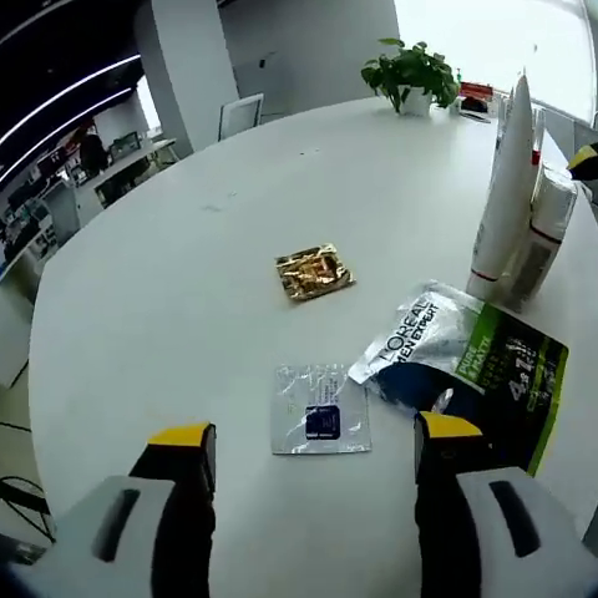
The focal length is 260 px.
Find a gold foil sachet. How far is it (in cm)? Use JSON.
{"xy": [313, 270], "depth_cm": 24.9}
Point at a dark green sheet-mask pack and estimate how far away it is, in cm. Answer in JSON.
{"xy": [469, 365], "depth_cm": 15.8}
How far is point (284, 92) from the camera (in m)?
2.31
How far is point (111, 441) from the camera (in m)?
0.15
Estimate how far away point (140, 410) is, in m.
0.17
